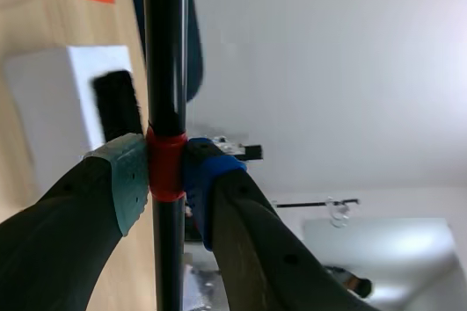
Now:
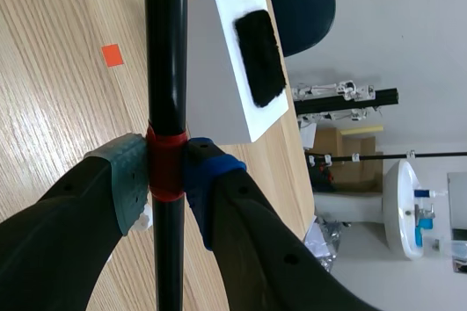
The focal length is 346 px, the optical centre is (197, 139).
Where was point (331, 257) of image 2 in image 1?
[205, 308]
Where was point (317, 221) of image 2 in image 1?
[192, 272]
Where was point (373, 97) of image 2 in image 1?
[243, 152]
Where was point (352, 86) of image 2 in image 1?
[224, 141]
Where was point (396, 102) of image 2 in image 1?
[260, 157]
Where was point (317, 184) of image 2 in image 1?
[193, 234]
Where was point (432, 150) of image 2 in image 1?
[290, 200]
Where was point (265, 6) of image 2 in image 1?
[128, 67]
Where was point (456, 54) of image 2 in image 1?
[304, 119]
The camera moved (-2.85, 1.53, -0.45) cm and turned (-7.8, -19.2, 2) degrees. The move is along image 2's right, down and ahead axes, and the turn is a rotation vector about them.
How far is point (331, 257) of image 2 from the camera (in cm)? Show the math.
Same point in image 1: (205, 308)
Lens distortion: small
With the camera's turn undone = (205, 308) rotated by (7.8, 19.2, -2) degrees = (328, 259)
Shift in x = 328 − 331 = -3 px, too small to triangulate
Depth by eye ≈ 212.6 cm
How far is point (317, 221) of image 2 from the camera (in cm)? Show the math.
Same point in image 1: (192, 272)
Lens distortion: small
With the camera's turn undone = (192, 272) rotated by (7.8, 19.2, -2) degrees = (314, 224)
Shift in x = 314 − 317 = -3 px, too small to triangulate
Depth by eye ≈ 220.8 cm
